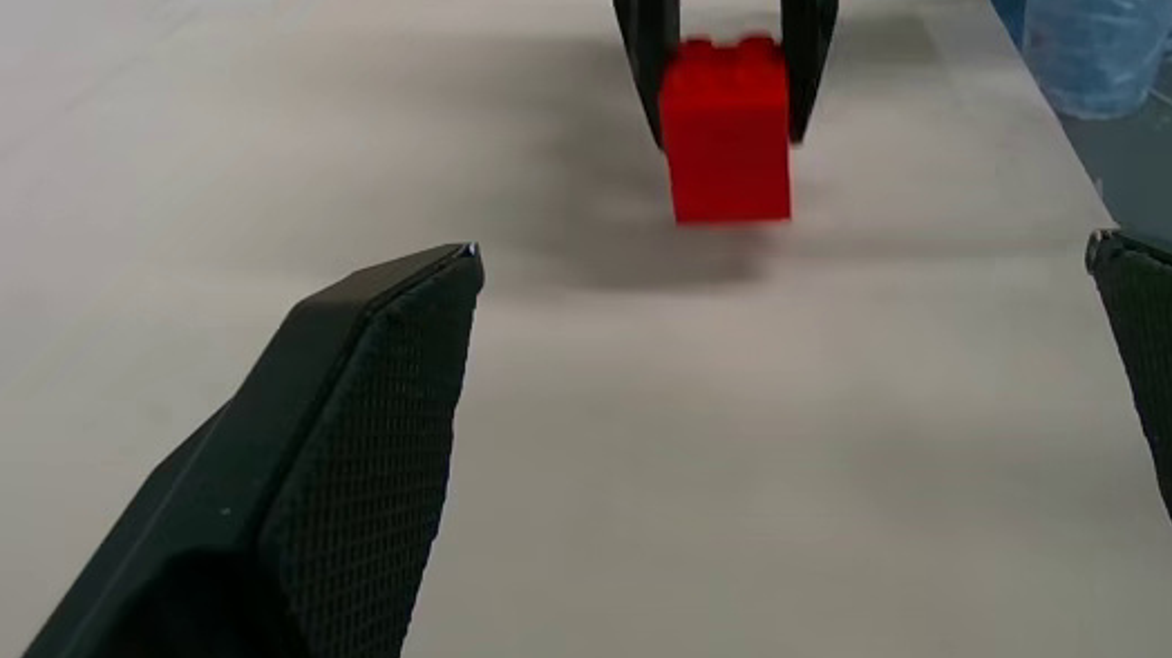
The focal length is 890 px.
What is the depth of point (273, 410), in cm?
6.4
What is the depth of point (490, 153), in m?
0.302
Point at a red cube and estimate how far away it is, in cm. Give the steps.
Location: (730, 128)
Endpoints: (723, 46), (727, 223)
Apparent size = √((727 - 723)² + (223 - 46)²) = 177 px
True size ≈ 4.7 cm
Depth = focal length · true size / apparent size = 890 · 4.7 / 177 = 23.6 cm
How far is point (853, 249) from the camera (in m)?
0.246
